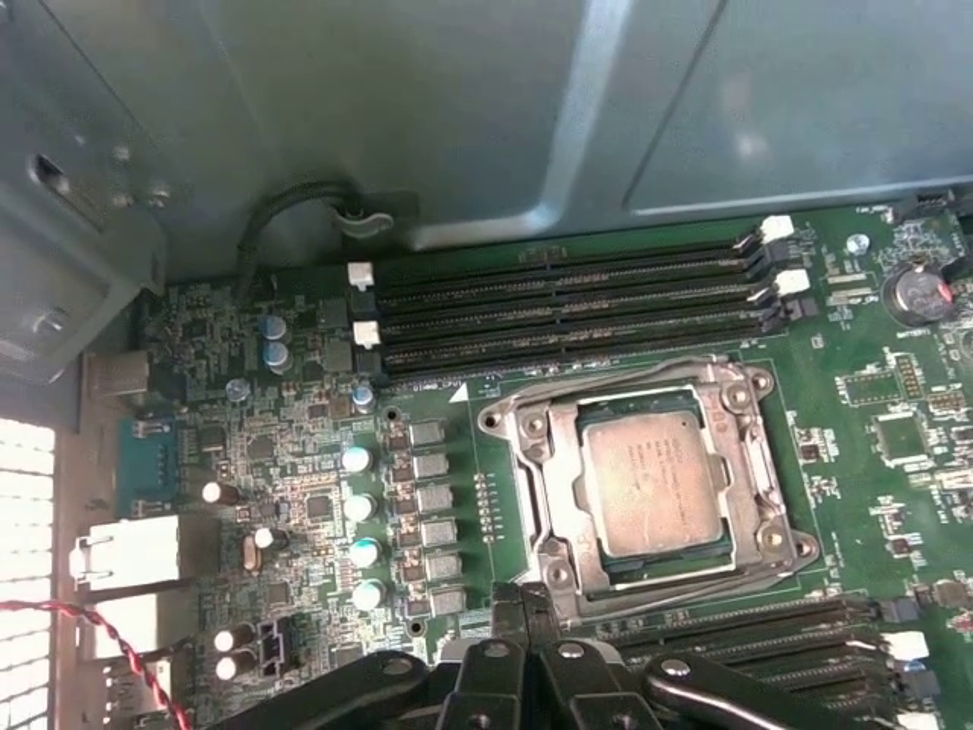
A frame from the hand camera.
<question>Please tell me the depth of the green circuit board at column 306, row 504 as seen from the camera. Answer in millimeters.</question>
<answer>190 millimeters.</answer>
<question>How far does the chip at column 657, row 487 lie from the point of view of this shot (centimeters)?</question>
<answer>18.9 centimeters.</answer>
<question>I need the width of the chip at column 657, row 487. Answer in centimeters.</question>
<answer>4.1 centimeters.</answer>
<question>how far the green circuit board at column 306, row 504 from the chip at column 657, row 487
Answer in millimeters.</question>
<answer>111 millimeters.</answer>
